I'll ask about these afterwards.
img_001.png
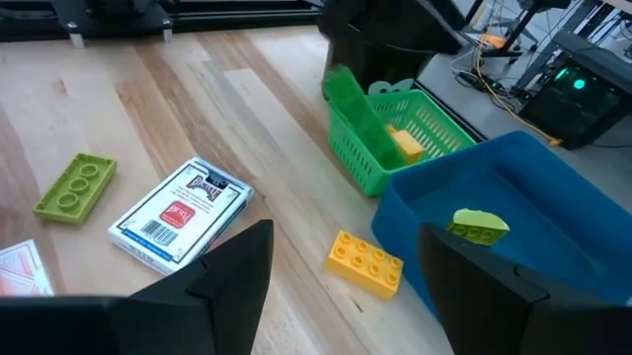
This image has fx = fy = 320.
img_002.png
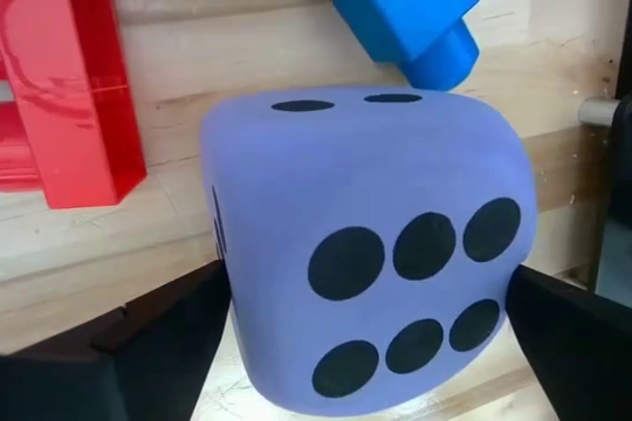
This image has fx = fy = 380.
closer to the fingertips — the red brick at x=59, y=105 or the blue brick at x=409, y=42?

the blue brick

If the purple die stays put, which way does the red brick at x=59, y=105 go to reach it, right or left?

right

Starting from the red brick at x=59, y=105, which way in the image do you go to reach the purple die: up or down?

down

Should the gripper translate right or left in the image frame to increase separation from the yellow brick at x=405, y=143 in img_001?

left

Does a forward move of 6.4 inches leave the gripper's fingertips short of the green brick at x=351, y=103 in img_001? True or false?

true

